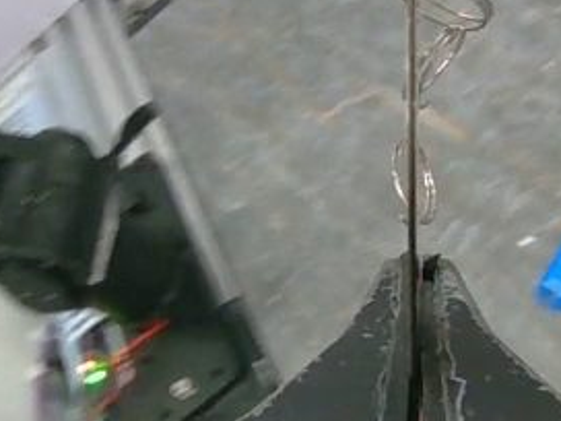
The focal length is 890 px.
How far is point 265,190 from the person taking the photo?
0.580m

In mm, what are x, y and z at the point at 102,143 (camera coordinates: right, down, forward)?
(-130, -51, 696)

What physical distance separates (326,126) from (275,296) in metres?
0.113

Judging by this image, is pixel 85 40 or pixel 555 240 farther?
pixel 85 40

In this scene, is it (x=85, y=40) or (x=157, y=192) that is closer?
(x=157, y=192)

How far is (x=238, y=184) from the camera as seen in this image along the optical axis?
23.48 inches

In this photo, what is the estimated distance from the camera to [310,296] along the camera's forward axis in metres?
0.526

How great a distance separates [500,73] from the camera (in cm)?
50.6

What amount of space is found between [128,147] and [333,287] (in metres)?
0.218

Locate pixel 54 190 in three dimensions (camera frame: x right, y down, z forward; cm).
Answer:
(-11.4, -1.1, 48.6)

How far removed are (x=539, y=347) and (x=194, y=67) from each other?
35.2cm

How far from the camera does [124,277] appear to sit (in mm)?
545

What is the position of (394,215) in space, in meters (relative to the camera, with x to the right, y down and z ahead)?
(0.067, 0.003, 0.512)

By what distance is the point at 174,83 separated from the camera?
26.64 inches

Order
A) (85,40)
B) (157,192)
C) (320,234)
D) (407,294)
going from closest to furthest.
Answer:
(407,294)
(320,234)
(157,192)
(85,40)

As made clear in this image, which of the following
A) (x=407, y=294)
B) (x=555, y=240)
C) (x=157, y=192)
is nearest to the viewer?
(x=407, y=294)

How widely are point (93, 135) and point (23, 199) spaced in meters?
0.230

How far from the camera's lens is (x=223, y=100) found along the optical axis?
637 mm

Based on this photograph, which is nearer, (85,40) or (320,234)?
(320,234)

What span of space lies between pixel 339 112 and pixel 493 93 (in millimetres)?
108

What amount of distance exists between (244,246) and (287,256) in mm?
36

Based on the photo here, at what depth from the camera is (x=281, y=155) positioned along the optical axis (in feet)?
1.914

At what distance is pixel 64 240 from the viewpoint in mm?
480
